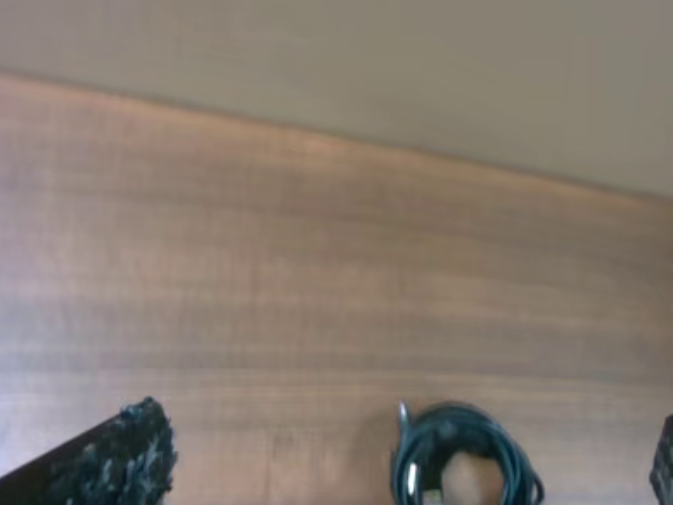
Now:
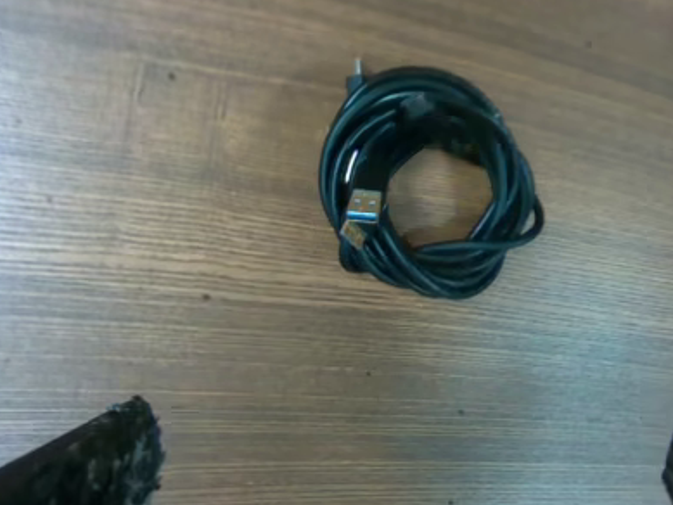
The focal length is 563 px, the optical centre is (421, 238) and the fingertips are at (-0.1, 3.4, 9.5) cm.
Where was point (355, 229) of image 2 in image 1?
out of view
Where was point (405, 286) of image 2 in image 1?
out of view
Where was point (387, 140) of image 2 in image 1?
[431, 455]
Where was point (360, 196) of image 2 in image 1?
[428, 495]
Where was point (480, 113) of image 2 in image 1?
[486, 424]
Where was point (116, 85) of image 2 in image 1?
[258, 452]
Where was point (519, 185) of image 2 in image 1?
[521, 467]
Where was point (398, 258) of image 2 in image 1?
out of view
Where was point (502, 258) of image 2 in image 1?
out of view
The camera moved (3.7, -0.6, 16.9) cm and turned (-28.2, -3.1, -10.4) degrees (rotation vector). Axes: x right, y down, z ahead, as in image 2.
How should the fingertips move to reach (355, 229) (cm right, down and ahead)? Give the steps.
Match in image 1: out of view, so can't triangulate
Estimated depth ≈ 24.5 cm
Right of the camera = (x - centre x) * depth / focal length = (355 - 421) * 24.5 / 563 = -2.9 cm
Down from the camera = (y - centre y) * depth / focal length = (229 - 238) * 24.5 / 563 = -0.4 cm
From the fingertips = (right, down, depth) - fingertips = (-2.9, -0.4, 24.5) - (-0.1, 3.4, 9.5) = (-2.8, -3.8, 15.0) cm
Between the fingers? no
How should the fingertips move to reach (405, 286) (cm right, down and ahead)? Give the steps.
Match in image 1: out of view, so can't triangulate
Estimated depth ≈ 27.8 cm
Right of the camera = (x - centre x) * depth / focal length = (405 - 421) * 27.8 / 563 = -0.8 cm
Down from the camera = (y - centre y) * depth / focal length = (286 - 238) * 27.8 / 563 = 2.4 cm
From the fingertips = (right, down, depth) - fingertips = (-0.8, 2.4, 27.8) - (-0.1, 3.4, 9.5) = (-0.7, -1.0, 18.3) cm
Between the fingers? no
